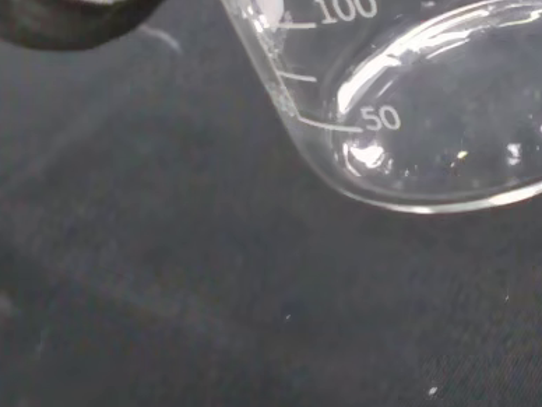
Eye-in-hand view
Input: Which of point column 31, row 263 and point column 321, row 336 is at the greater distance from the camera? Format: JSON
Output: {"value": "point column 31, row 263"}
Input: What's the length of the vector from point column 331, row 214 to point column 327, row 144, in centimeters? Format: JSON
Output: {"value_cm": 2.0}
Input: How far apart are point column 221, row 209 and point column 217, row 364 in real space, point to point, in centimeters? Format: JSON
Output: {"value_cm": 5.0}
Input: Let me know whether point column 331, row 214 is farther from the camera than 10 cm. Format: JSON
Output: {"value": true}
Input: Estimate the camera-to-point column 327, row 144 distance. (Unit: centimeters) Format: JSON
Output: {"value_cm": 22.3}
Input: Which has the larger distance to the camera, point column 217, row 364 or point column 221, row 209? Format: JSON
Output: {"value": "point column 221, row 209"}
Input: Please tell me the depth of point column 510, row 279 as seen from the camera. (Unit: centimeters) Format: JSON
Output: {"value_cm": 18.4}
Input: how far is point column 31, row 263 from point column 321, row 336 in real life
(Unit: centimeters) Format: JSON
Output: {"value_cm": 9.3}
